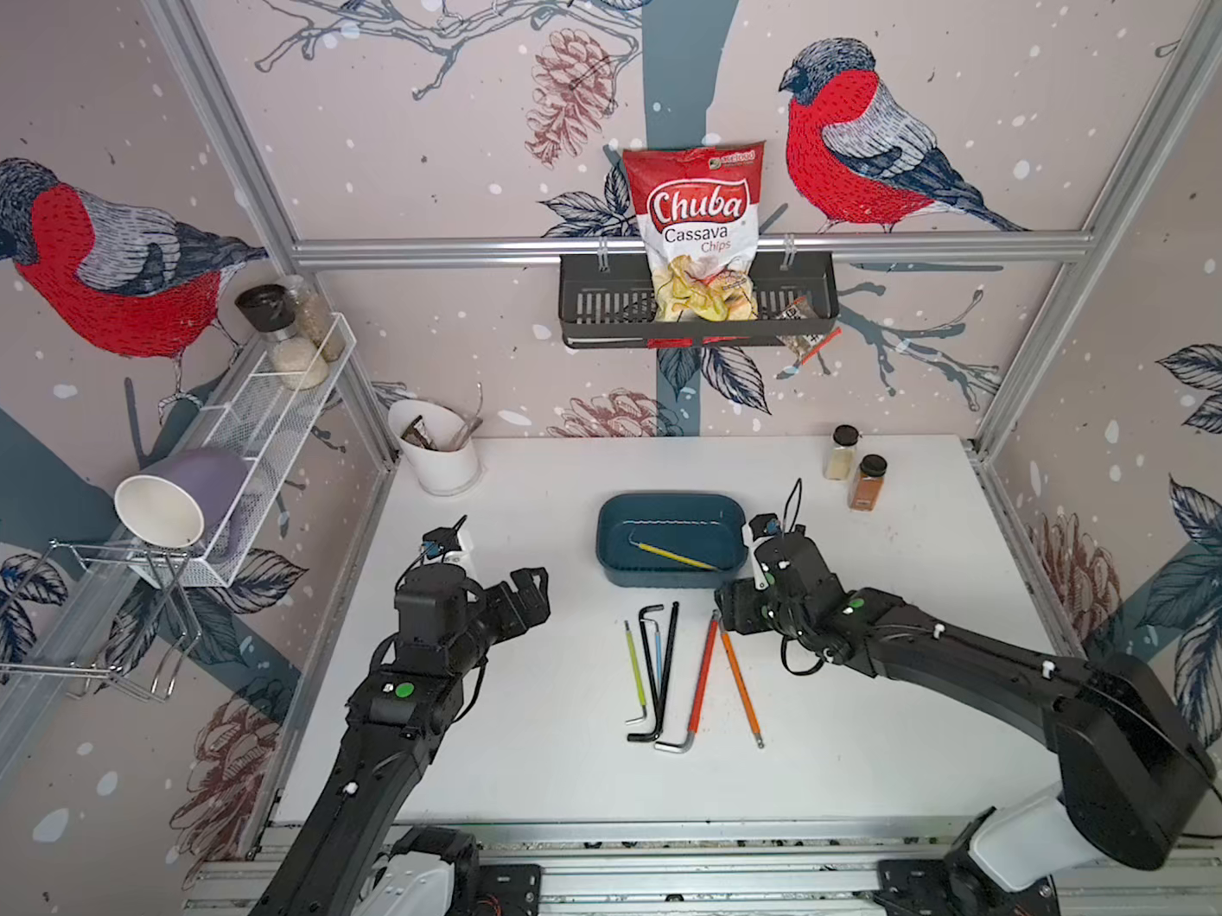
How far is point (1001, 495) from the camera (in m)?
1.220
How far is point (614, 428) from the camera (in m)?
1.254
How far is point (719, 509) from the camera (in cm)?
106.3
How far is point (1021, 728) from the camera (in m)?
0.501
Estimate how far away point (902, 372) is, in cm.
118.0
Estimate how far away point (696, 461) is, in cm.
121.3
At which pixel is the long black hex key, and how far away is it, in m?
(675, 607), 1.005 m
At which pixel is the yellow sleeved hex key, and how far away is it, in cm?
(629, 531), 109.2 cm
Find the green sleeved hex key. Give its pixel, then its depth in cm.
(634, 664), 94.6 cm
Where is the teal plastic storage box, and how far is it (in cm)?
(694, 540), 109.1 cm
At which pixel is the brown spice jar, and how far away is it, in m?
(865, 496), 1.101 m
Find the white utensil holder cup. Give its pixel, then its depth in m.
(444, 461), 1.122 m
